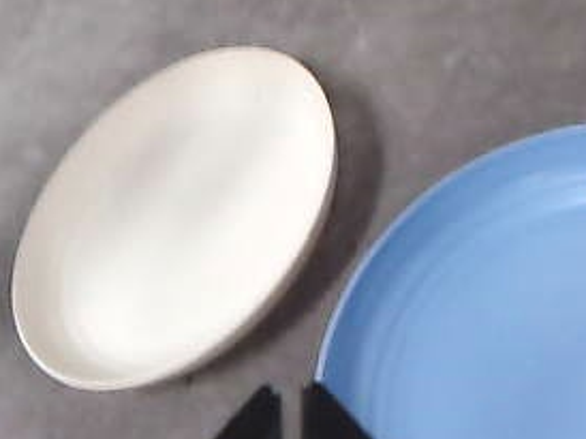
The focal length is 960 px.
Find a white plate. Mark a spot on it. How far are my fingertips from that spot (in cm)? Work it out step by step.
Where the fingertips would meet: pixel (294, 417), depth: about 12.3 cm
White plate: pixel (176, 219), depth: about 50.9 cm
Forward = object depth - fingertip depth = 50.9 - 12.3 = 38.6 cm
Right of the fingertips: about -5.9 cm
Down from the fingertips: about -1.2 cm
Distance = sqrt(forward^2 + right^2 + down^2) = sqrt(38.6^2 + (-5.9)^2 + (-1.2)^2) = 39.1 cm
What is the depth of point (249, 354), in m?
0.440
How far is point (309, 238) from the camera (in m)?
0.427
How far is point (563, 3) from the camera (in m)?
0.450
